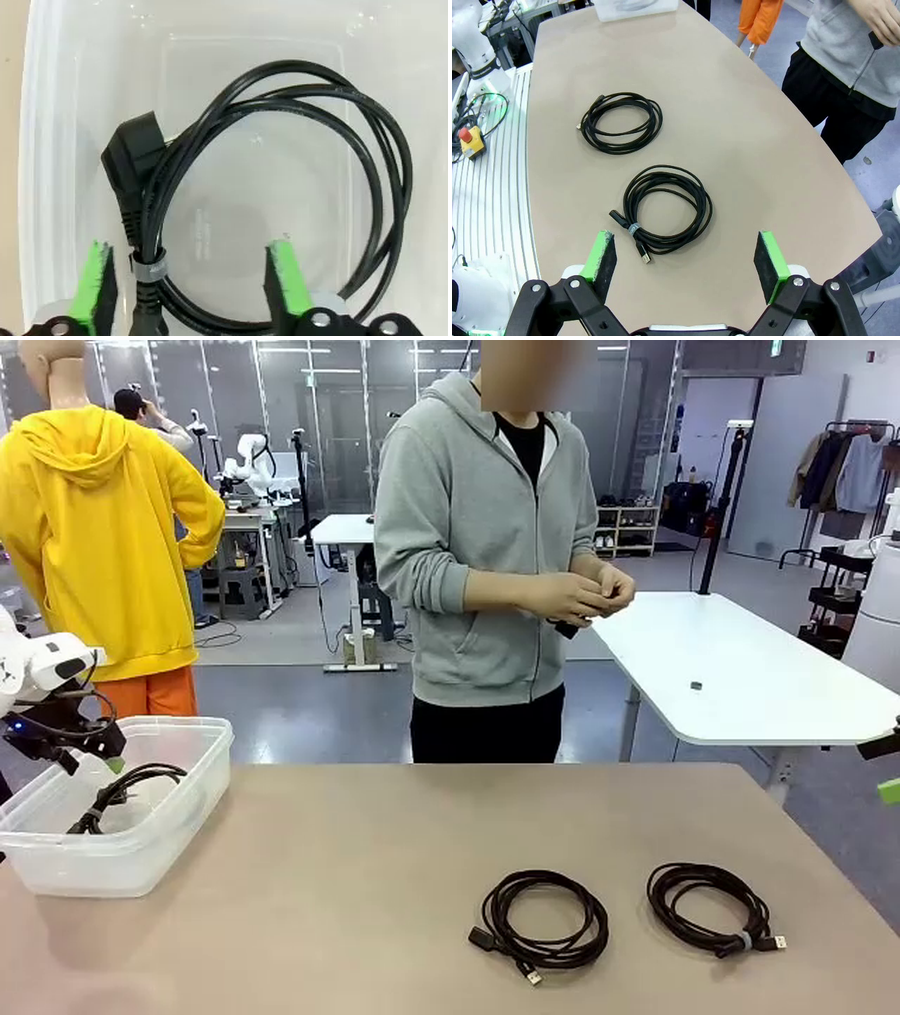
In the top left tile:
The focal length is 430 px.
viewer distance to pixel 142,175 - 21 centimetres.
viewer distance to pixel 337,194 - 27 centimetres.
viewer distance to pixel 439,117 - 22 centimetres.
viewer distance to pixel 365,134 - 27 centimetres.
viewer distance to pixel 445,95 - 21 centimetres.
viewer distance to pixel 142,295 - 22 centimetres.
